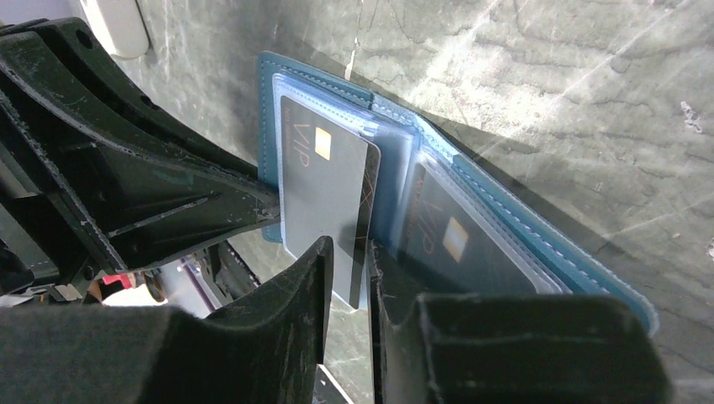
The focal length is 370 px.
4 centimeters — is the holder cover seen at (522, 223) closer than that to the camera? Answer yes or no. no
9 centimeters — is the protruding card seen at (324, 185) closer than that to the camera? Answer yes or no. no
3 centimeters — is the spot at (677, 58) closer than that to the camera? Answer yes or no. no
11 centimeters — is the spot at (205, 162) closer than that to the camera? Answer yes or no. no
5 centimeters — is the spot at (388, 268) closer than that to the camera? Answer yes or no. no
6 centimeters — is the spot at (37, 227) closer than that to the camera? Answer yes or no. no
